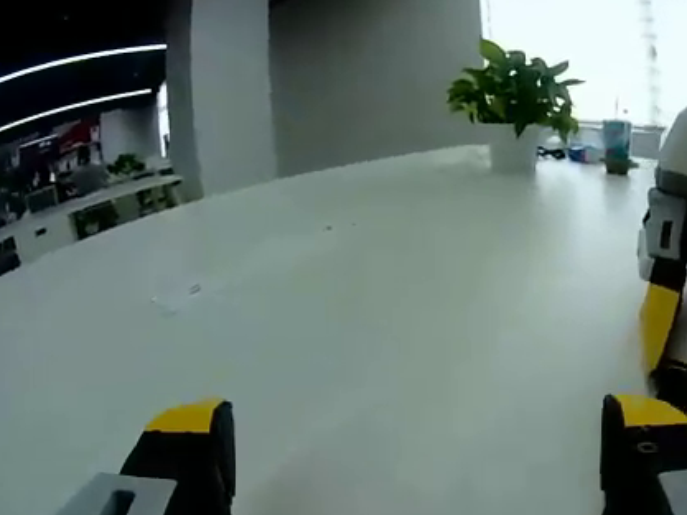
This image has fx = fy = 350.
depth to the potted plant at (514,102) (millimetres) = 717
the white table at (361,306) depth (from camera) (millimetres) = 269
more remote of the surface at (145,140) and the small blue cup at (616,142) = surface at (145,140)
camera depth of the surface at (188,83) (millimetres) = 2191
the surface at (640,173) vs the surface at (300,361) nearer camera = surface at (300,361)
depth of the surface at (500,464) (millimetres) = 120
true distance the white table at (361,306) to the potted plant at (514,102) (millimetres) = 727
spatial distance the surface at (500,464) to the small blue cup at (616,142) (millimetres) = 1020
